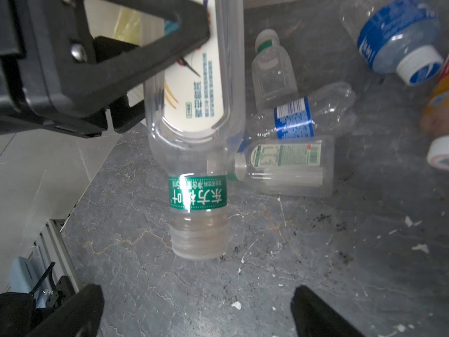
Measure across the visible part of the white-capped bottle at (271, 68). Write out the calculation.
True size ~ 5.8 cm
Edges: (252, 71), (291, 65)
Apparent size = sqrt((291 - 252)**2 + (71 - 65)**2) = 39 px
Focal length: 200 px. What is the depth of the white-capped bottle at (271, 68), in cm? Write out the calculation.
Depth = focal length * true size / apparent size = 200 * 5.8 / 39 = 29.7 cm
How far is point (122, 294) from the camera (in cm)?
35.6
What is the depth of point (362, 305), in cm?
19.9
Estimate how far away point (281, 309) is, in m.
0.23
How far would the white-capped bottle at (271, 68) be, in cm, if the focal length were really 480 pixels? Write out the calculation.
Depth = focal length * true size / apparent size = 480 * 5.8 / 39 = 71.4 cm
